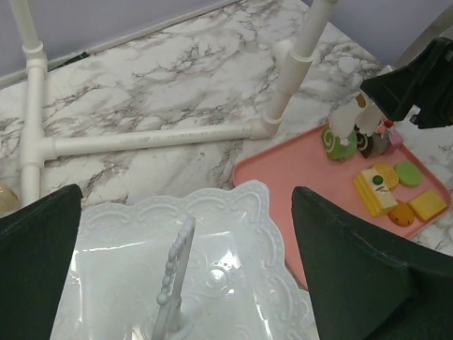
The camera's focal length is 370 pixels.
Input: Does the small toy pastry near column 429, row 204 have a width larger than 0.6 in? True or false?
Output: True
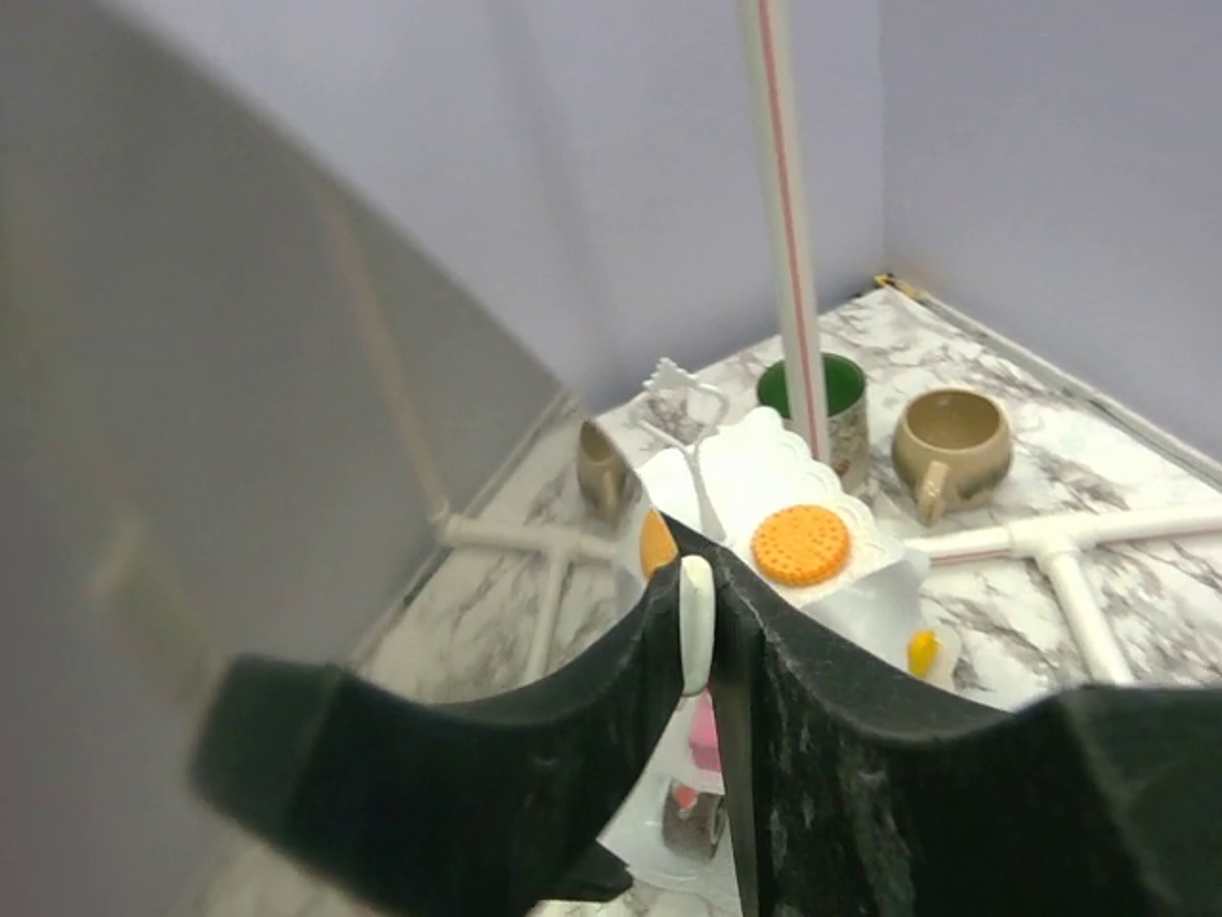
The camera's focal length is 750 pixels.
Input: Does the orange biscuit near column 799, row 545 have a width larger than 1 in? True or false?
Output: True
